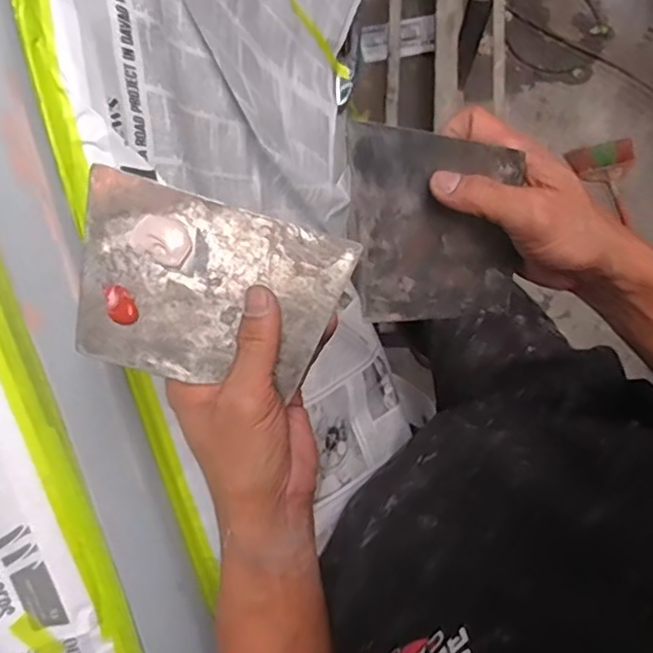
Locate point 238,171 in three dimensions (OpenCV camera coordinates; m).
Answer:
(-0.088, -0.155, 0.622)

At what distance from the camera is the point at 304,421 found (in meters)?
0.357

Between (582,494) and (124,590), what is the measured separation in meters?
0.353

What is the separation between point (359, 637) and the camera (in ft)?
1.059

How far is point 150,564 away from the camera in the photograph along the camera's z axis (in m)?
0.479

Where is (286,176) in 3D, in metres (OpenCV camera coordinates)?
(-0.045, -0.169, 0.697)

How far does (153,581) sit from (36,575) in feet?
0.277

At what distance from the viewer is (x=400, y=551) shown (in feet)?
1.187

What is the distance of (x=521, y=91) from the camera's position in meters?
2.534

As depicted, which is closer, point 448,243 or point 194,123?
point 448,243

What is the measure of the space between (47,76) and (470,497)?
1.192 feet

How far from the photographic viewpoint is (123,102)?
0.424 metres

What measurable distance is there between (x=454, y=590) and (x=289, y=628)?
0.096 metres

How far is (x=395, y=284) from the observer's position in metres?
0.418

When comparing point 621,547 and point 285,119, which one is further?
point 285,119

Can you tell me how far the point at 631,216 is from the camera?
2.333 m

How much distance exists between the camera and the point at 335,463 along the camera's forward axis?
0.561 metres

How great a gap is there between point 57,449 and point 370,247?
256 mm

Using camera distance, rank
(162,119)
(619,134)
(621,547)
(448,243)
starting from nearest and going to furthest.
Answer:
(621,547) → (448,243) → (162,119) → (619,134)

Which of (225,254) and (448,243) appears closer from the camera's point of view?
(225,254)

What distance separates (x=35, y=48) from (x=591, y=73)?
8.633 feet

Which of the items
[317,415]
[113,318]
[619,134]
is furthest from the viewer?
[619,134]

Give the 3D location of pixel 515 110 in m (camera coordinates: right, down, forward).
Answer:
(0.740, -0.847, 2.432)
